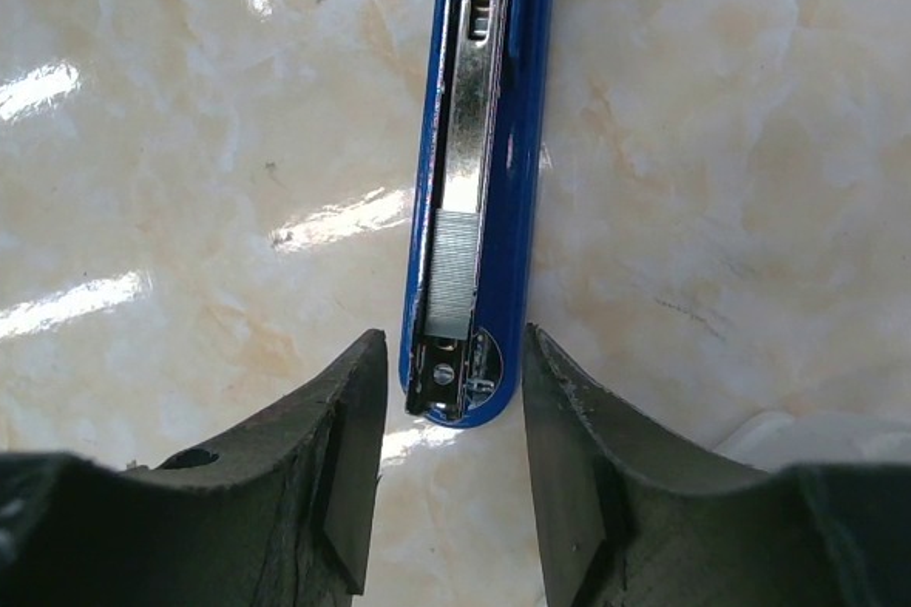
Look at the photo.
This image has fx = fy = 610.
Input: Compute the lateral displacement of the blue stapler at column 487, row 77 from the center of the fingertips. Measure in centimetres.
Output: 0.8 to the right
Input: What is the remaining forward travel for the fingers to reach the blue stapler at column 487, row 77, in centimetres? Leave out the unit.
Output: 5.4
